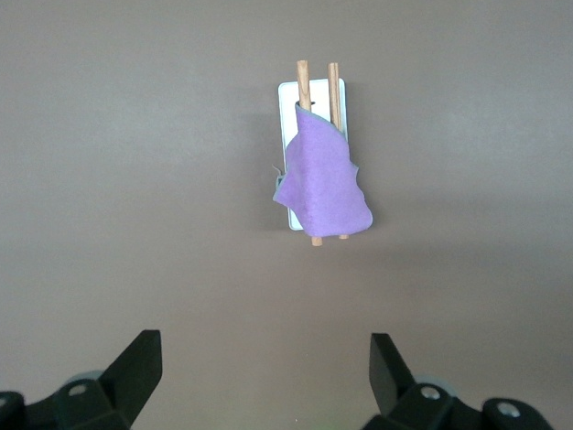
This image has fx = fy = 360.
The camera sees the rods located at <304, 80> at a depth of 446 mm.
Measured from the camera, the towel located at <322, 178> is 463 mm away.
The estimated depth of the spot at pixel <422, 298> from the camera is 622 mm.
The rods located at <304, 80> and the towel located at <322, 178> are 126 mm apart.
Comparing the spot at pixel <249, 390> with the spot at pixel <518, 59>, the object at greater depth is the spot at pixel <249, 390>.
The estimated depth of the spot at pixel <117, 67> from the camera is 576 mm.
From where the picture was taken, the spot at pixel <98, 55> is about 573 mm away.
